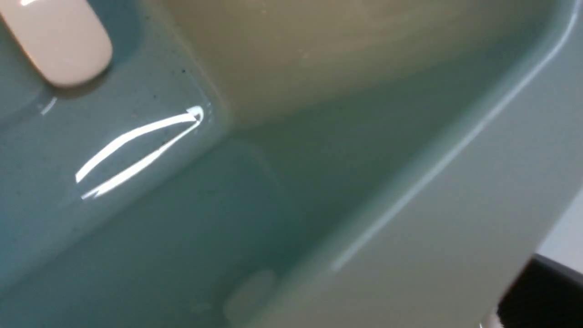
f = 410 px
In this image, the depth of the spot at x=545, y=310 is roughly 9.9 centimetres.
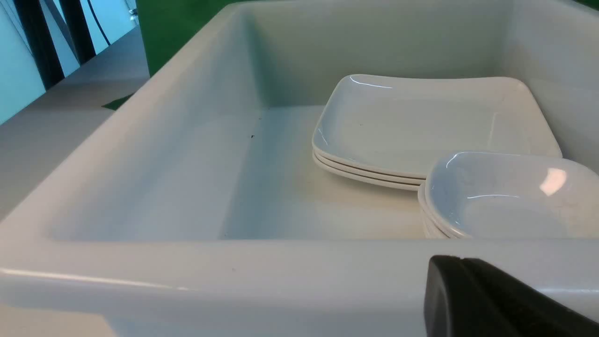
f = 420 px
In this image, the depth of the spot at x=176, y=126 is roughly 30.8 centimetres.
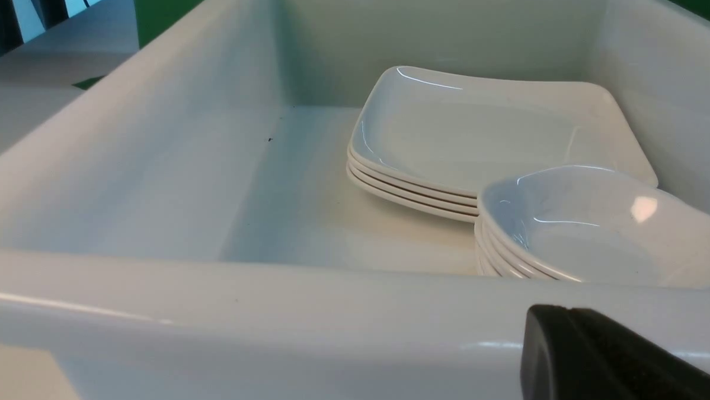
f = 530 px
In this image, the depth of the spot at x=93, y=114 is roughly 24.6 centimetres.
